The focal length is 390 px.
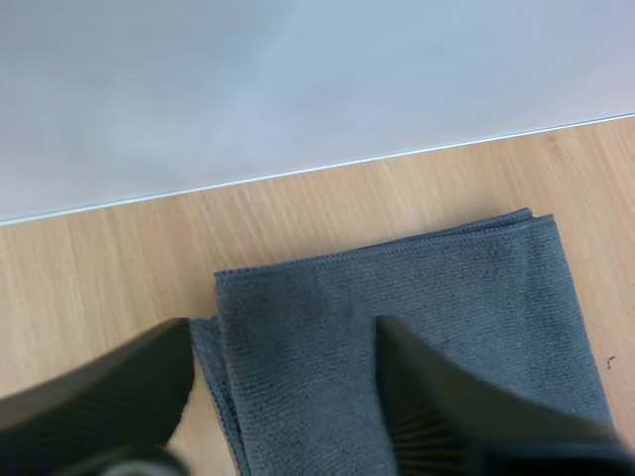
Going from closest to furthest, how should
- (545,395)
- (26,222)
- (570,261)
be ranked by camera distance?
1. (26,222)
2. (545,395)
3. (570,261)

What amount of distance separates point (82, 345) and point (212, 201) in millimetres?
73

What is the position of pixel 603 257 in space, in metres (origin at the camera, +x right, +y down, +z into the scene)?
(0.180, 0.014, 0.245)

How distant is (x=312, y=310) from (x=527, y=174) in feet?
0.536

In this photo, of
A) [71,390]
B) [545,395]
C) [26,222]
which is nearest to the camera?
[71,390]

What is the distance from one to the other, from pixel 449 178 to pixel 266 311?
126 millimetres

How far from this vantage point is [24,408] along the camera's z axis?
0.221 ft

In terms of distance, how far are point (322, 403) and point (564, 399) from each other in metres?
0.133

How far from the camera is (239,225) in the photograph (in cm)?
16.9

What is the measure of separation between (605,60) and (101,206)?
0.215 meters

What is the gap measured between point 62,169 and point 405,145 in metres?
0.149

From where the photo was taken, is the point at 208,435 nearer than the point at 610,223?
Yes

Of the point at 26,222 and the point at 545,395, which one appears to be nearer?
the point at 26,222

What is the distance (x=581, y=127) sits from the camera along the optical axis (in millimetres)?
261

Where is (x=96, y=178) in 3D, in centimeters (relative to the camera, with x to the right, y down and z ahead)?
(-7.7, -1.9, 12.9)

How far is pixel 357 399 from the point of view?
0.544ft

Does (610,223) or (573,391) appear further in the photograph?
(610,223)

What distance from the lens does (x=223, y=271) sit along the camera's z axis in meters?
0.158

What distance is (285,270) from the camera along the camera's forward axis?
0.164 m

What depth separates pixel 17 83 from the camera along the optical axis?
0.077m

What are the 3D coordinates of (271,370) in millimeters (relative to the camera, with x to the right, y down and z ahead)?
(-21, 54, 153)

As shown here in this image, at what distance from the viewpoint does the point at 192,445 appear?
14.7 cm

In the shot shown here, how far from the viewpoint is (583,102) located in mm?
213
